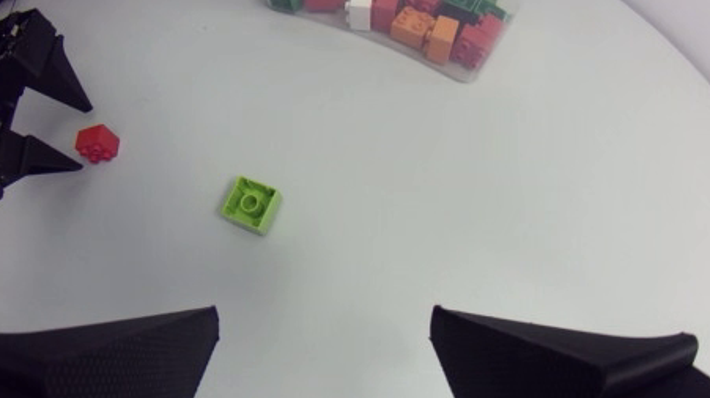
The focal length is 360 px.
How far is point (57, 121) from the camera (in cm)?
31.2
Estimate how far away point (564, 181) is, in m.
0.257
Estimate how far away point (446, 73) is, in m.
0.285
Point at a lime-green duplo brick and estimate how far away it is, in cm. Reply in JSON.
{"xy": [251, 208], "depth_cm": 25.5}
